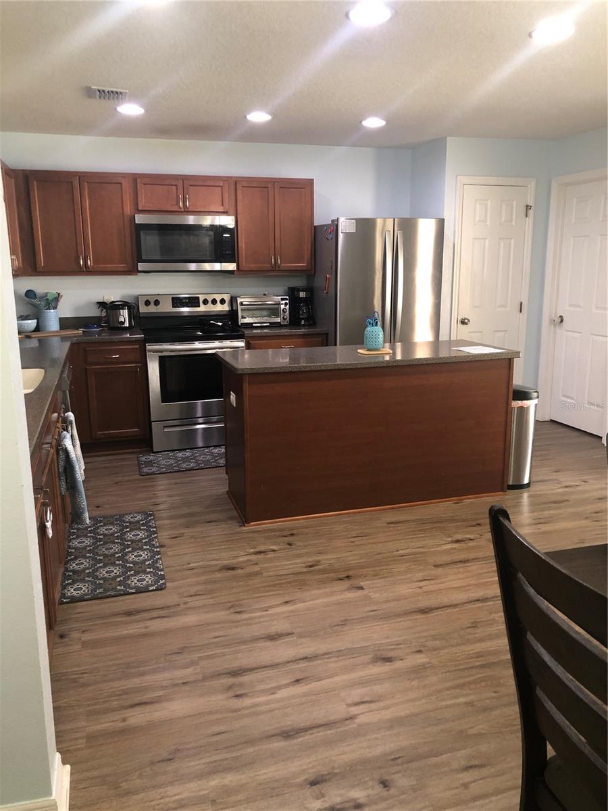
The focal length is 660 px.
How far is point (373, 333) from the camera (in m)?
3.986
